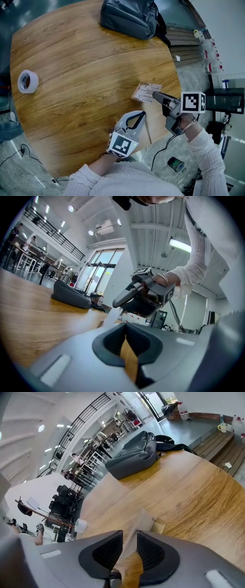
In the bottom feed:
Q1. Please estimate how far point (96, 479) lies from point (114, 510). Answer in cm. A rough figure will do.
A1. 302 cm

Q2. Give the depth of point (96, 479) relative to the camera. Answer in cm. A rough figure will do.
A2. 311 cm

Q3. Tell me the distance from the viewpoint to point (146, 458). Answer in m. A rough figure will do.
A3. 0.31 m

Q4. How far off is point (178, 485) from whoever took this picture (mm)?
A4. 197 mm

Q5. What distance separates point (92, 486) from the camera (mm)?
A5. 2999 mm

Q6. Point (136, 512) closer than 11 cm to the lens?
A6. no

